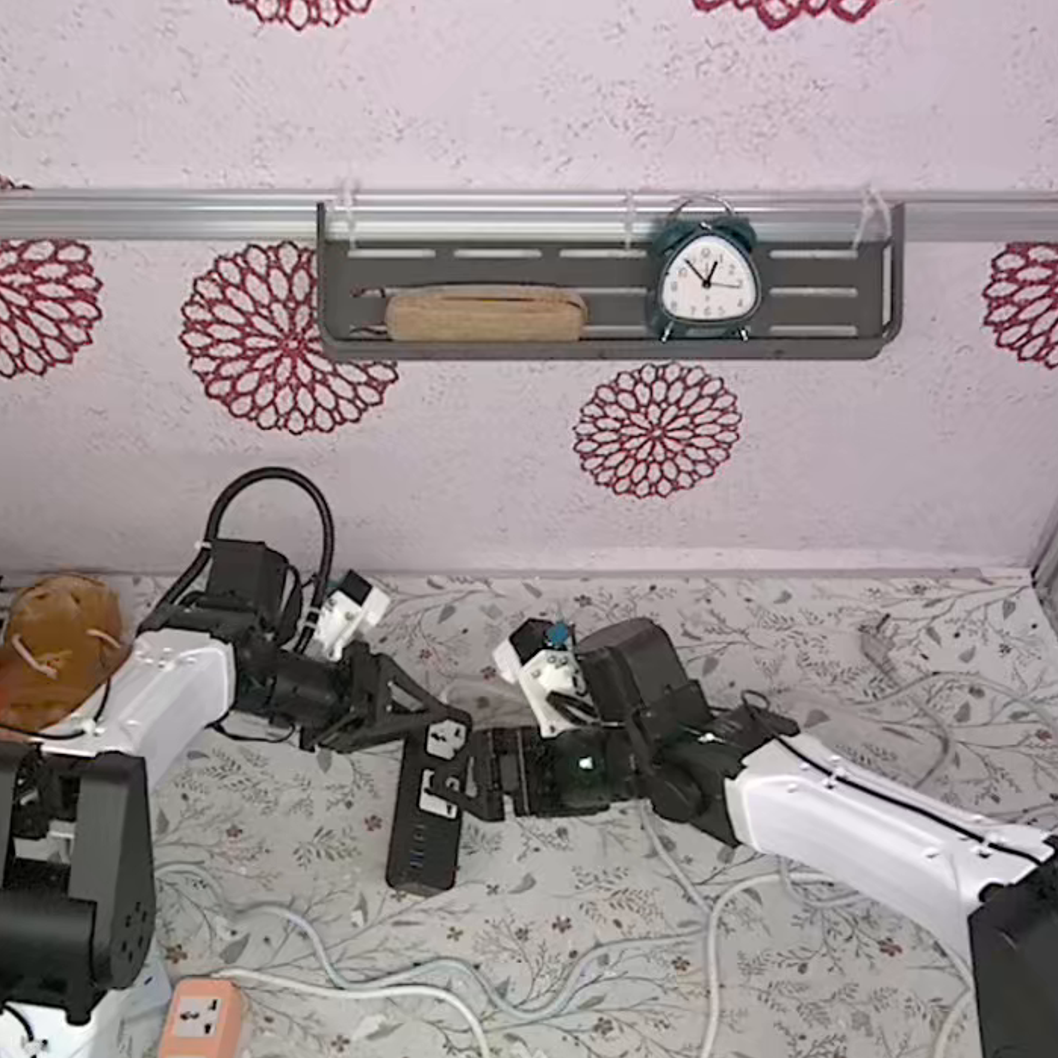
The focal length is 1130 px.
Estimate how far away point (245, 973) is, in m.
0.943
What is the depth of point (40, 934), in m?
0.578
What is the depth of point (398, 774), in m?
0.949
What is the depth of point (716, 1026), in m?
0.905
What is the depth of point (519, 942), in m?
0.967
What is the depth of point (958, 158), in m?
0.931
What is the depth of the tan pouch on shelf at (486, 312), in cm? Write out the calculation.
Actual span ≈ 16.4 cm
Endpoints: (383, 312), (588, 312)
Span in pixels = 588 - 383 = 205 px
Distance = focal length * actual span / span in pixels = 1130 * 16.4 / 205 = 90.4 cm
